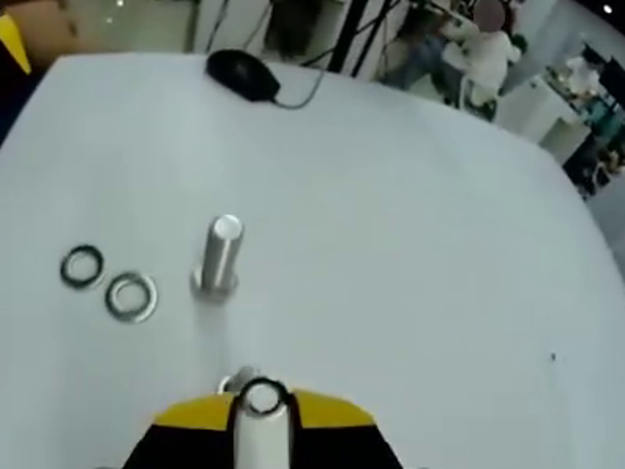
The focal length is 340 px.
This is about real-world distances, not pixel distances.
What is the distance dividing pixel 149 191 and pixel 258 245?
4.03 inches

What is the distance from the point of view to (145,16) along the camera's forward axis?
2376 millimetres

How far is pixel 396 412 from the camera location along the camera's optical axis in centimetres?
21.5

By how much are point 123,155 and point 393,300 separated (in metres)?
0.272

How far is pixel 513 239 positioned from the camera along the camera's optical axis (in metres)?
0.413

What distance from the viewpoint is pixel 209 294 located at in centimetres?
21.3

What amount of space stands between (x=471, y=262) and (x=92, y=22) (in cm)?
336.1

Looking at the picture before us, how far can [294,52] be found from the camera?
2.158 m

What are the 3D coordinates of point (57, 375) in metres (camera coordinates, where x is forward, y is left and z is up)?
(0.147, 0.152, -0.087)

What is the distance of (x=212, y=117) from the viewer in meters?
0.338

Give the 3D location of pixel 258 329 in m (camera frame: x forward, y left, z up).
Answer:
(0.218, 0.036, -0.064)

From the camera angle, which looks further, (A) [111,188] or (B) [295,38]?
(B) [295,38]

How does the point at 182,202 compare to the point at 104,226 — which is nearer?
the point at 104,226

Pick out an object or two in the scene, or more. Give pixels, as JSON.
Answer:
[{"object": "small washer", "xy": [262, 397]}]

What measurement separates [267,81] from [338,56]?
17.80 inches

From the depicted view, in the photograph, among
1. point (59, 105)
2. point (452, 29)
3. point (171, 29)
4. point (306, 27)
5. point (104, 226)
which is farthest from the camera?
point (171, 29)

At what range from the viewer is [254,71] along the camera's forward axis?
1.238ft

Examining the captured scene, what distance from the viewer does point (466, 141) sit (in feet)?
1.781
